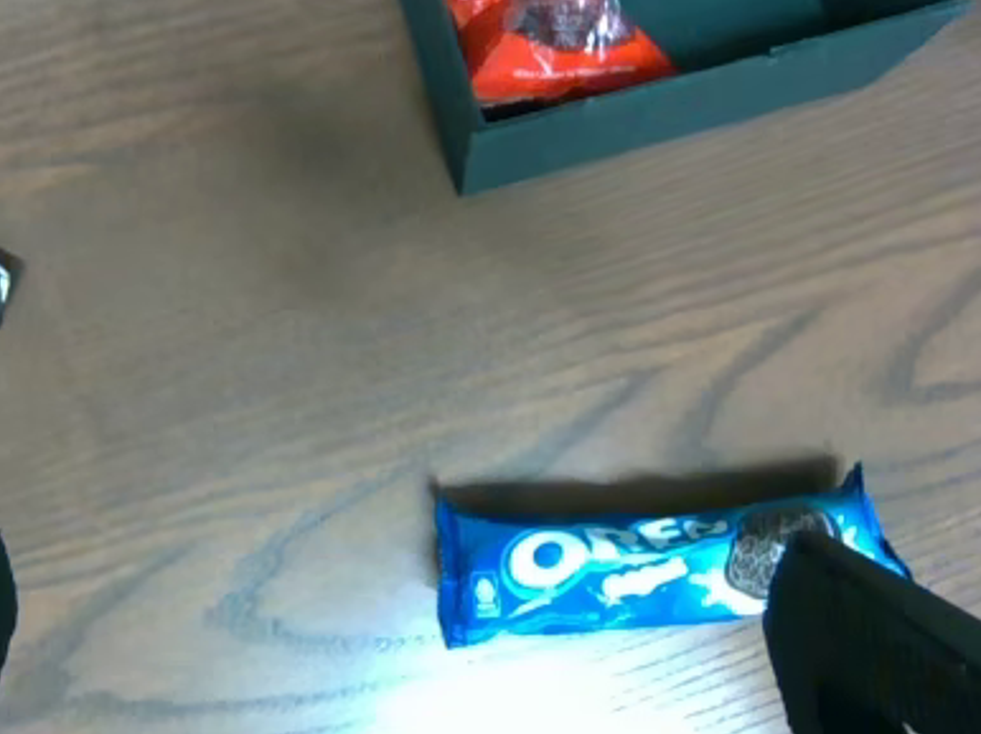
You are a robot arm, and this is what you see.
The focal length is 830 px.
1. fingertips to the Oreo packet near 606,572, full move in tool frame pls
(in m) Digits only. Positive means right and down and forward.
(0.085, 0.164, 0.160)
